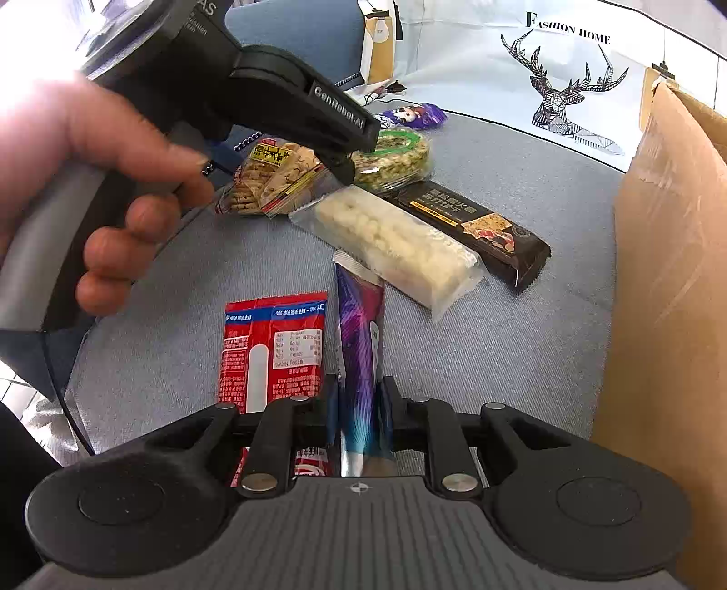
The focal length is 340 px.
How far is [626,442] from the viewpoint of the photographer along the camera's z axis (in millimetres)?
100

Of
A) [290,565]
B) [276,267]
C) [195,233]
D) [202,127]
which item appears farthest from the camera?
[195,233]

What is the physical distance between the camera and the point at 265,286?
214 millimetres

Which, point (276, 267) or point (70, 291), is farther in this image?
point (276, 267)

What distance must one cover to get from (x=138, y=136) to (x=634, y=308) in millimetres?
242

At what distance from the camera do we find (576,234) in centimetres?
21.8

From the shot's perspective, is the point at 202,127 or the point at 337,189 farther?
the point at 337,189

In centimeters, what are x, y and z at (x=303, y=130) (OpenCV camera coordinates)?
(-3.0, -9.2, 16.1)

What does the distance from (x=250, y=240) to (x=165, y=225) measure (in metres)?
0.131

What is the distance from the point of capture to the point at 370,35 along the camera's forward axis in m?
0.337

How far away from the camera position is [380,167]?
233 millimetres

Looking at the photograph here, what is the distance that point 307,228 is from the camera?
23.3 cm

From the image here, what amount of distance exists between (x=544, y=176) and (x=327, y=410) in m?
0.284

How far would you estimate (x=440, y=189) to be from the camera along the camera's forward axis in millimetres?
238

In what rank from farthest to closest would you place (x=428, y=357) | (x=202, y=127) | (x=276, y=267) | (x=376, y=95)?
(x=376, y=95) > (x=276, y=267) > (x=428, y=357) > (x=202, y=127)

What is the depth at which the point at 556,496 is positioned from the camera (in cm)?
4.7

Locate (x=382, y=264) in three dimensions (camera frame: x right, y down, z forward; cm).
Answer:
(1.3, -2.4, 19.7)

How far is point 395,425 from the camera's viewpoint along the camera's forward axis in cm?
9.2

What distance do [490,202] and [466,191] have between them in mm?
22

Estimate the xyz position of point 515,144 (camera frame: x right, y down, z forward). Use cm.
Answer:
(15.9, -16.5, 29.4)

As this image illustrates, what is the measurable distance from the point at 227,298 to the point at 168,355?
0.054 meters

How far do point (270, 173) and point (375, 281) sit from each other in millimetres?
117

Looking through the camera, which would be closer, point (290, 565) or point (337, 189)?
point (290, 565)
